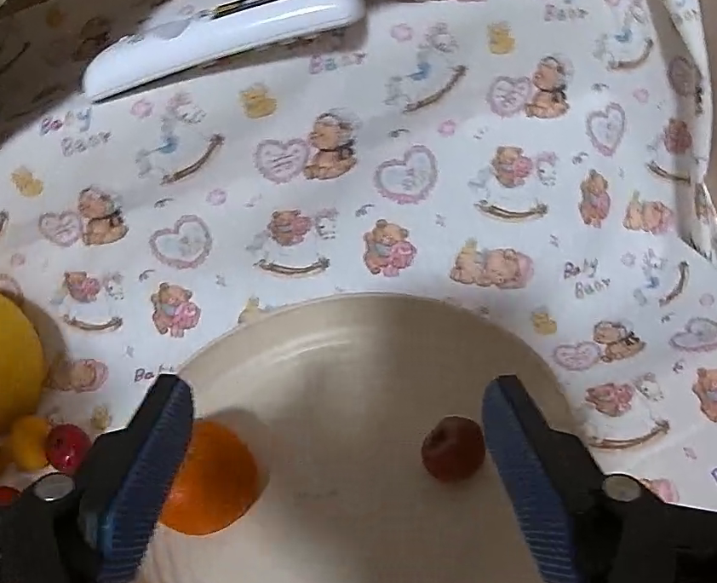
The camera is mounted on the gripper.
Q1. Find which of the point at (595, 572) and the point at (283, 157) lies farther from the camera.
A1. point at (283, 157)

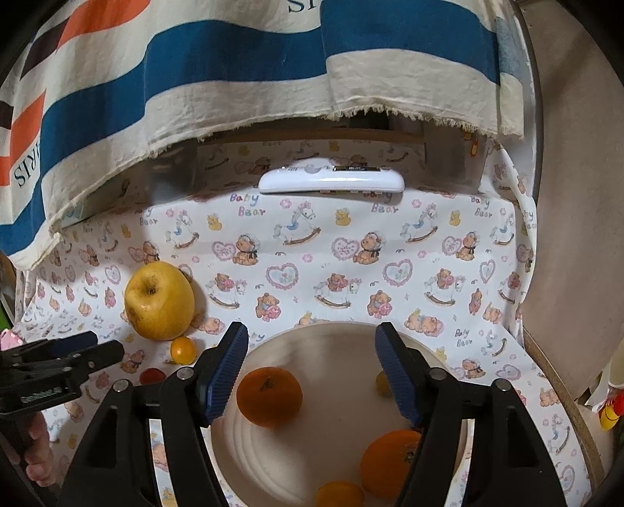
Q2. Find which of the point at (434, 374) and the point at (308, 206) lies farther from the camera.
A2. point at (308, 206)

